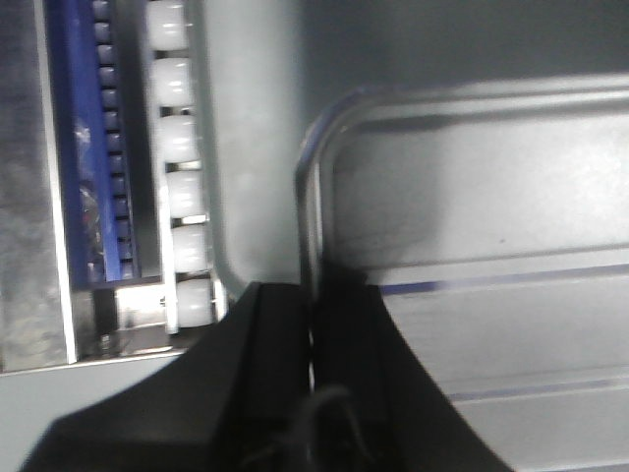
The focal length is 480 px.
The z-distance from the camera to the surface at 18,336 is 26.0 cm.
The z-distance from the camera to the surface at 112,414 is 6.3 cm.
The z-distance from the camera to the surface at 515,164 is 13.9 cm.
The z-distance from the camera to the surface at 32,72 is 25.8 cm.
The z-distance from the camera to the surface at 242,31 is 26.6 cm.
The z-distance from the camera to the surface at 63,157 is 26.6 cm.
